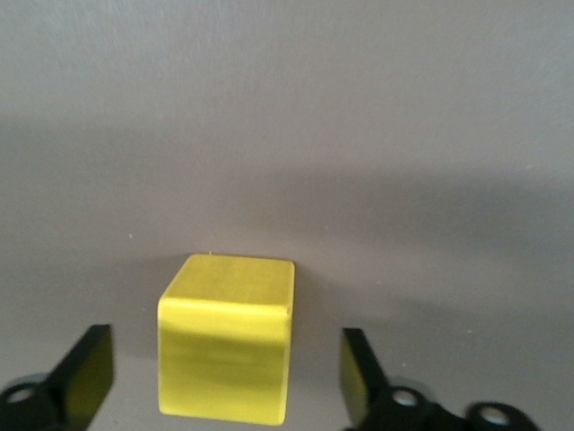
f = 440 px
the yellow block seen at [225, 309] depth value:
157 mm.
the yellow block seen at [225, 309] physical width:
48 mm.
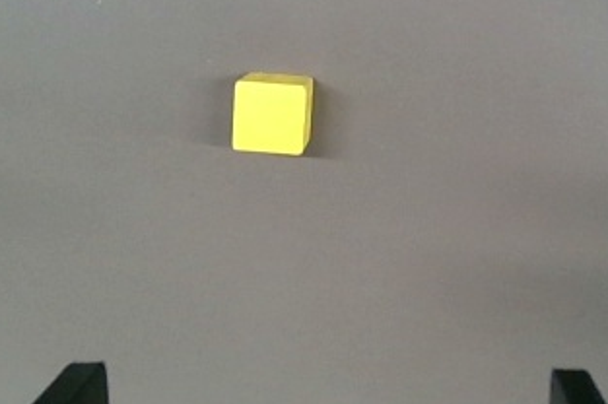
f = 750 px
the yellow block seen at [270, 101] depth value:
512 mm.
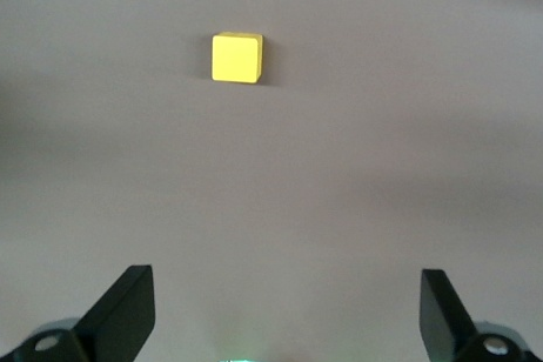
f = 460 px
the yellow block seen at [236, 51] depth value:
493 mm.
